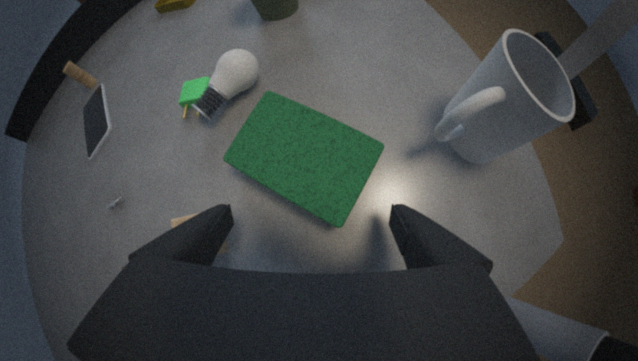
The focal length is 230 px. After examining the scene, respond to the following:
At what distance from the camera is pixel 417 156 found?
18.3 centimetres

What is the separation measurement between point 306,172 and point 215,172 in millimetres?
98

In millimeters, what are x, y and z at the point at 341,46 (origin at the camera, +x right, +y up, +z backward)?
(24, 141, -211)

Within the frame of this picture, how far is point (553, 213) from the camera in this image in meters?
0.157

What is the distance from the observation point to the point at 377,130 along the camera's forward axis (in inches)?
7.51

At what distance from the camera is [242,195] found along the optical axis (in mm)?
191

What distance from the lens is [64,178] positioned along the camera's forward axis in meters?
0.231

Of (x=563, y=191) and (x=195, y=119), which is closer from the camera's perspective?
(x=195, y=119)

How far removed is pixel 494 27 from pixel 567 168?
1060 mm

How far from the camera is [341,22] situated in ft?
0.715

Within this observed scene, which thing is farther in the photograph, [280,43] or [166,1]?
[166,1]

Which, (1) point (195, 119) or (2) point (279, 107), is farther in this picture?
(1) point (195, 119)

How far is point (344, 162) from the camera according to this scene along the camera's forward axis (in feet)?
0.504

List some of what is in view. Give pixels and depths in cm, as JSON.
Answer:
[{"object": "mug", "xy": [516, 99], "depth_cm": 9.0}, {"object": "bulb", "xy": [228, 80], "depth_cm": 17.7}, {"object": "plug", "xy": [192, 93], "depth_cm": 19.8}, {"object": "cylinder", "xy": [82, 77], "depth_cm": 22.5}, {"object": "tray", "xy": [175, 4], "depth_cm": 25.0}, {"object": "sponge", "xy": [304, 156], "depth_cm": 15.7}]

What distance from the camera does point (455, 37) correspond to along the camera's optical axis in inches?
8.02

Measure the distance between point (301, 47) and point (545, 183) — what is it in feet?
1.018

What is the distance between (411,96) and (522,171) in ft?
0.471

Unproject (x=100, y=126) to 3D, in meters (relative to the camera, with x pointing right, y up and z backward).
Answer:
(-0.328, 0.080, -0.224)
